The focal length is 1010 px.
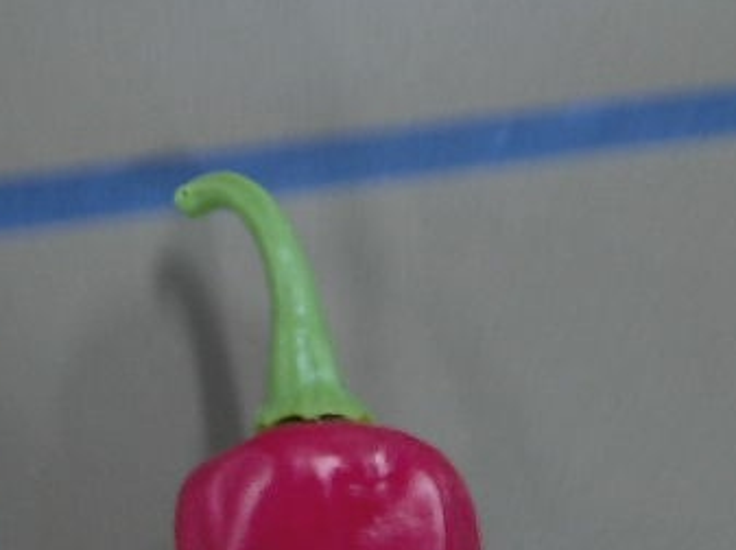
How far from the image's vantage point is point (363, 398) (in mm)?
191

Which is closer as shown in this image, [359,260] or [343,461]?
[343,461]

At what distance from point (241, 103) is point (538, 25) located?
0.202 ft

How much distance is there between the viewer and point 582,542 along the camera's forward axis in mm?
198

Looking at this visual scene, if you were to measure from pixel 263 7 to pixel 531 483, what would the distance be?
10.5cm

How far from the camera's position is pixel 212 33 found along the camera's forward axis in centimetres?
19.3

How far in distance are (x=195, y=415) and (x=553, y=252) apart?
0.251ft

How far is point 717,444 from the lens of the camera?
0.206 m

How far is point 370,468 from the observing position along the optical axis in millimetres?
119

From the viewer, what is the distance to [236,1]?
0.194 metres

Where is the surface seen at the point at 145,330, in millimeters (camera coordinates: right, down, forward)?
(-41, 10, 185)

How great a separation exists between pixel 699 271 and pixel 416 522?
4.40 inches

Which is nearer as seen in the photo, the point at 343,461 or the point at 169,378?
the point at 343,461

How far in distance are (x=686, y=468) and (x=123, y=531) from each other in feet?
0.360

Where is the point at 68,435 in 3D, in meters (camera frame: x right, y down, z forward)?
(-0.055, 0.029, 0.180)

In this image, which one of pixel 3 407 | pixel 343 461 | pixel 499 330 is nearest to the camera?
pixel 343 461

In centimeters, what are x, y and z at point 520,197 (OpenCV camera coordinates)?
(3.0, -1.5, 20.2)

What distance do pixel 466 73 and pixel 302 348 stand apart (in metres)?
0.082

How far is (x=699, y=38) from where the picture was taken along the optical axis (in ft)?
0.698

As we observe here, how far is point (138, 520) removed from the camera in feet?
0.595

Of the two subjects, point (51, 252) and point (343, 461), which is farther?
point (51, 252)

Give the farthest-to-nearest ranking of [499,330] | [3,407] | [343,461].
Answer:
[499,330] > [3,407] > [343,461]

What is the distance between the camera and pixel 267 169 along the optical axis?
19.2 cm
